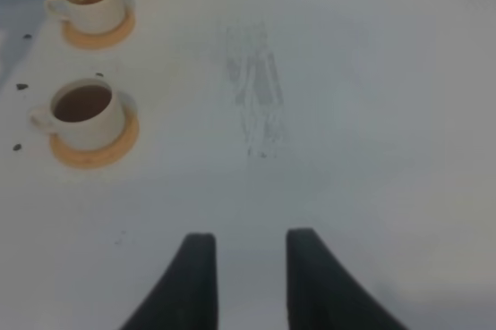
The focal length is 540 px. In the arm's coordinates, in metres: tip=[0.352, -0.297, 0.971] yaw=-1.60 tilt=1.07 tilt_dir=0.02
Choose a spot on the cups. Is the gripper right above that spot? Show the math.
Cups: at (83, 114)
Spot straight below the gripper: below the image
Offset right in the image ≈ -0.133 m
Offset up in the image ≈ 0.218 m
Image right, in the arm's axes = (cos(yaw), sin(yaw)) = (cos(-1.60), sin(-1.60)) = (-0.029, -1.000)
Image up, in the arm's axes = (-sin(yaw), cos(yaw)) = (1.000, -0.029)
Move = offset right · image right + offset up · image up = -0.133 · (-0.029, -1.000) + 0.218 · (1.000, -0.029) = (0.222, 0.127) m
New position = tip + move = (0.352, -0.297) + (0.222, 0.127) = (0.574, -0.170) m
Length of the move = √(0.222² + 0.127²) = 0.256 m
Lined up (within 0.02 m)? 0.256 ≥ 0.02, so no
